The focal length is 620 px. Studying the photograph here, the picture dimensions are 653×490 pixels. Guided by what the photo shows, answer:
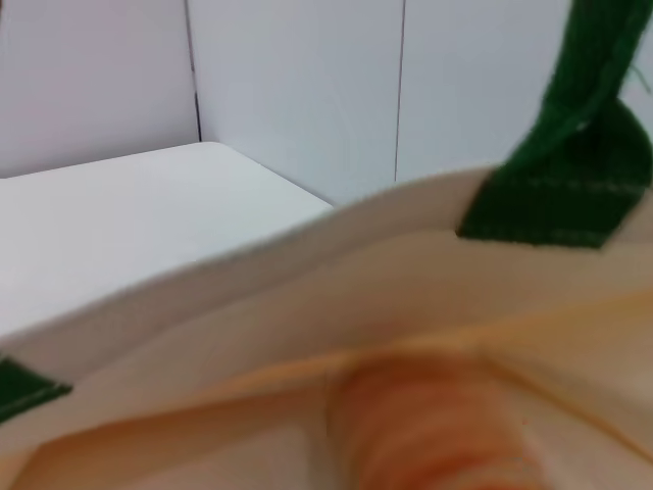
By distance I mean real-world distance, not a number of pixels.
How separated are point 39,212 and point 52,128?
161 millimetres

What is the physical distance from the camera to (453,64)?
447 millimetres

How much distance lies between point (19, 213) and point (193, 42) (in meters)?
0.325

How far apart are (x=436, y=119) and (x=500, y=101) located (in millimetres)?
67

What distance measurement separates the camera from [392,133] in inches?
20.65

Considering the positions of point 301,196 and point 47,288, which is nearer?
point 47,288

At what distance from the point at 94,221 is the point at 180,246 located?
0.110 meters

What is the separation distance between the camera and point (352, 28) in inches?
21.05

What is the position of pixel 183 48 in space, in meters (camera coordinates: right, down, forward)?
(-0.190, -0.250, 0.786)

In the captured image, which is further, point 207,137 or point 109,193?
point 207,137

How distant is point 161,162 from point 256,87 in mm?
154

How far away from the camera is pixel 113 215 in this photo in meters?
0.600

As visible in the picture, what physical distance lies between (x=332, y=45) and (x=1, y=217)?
13.96 inches

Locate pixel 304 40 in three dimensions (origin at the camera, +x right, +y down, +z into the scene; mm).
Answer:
(-28, -199, 600)

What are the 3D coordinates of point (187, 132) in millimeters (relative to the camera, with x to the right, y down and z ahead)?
(-196, -153, 831)

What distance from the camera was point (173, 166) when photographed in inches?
29.23

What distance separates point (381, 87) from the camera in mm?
523

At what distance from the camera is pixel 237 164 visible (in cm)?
74.4

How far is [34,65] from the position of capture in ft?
2.267

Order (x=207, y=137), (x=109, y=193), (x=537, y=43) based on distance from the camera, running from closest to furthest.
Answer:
(x=537, y=43)
(x=109, y=193)
(x=207, y=137)

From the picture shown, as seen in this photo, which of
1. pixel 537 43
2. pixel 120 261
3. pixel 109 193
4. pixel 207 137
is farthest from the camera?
pixel 207 137

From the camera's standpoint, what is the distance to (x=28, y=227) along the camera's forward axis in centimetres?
58.0
